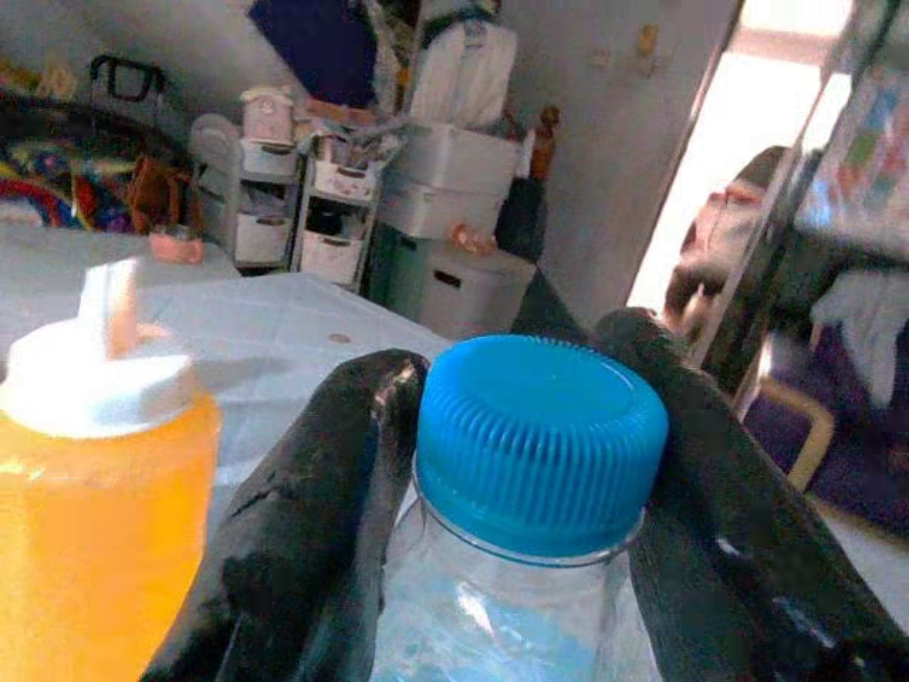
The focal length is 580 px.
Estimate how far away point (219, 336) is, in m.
0.53
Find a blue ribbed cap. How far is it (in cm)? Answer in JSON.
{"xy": [541, 439], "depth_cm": 6.5}
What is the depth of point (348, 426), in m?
0.07
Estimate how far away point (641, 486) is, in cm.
6.8
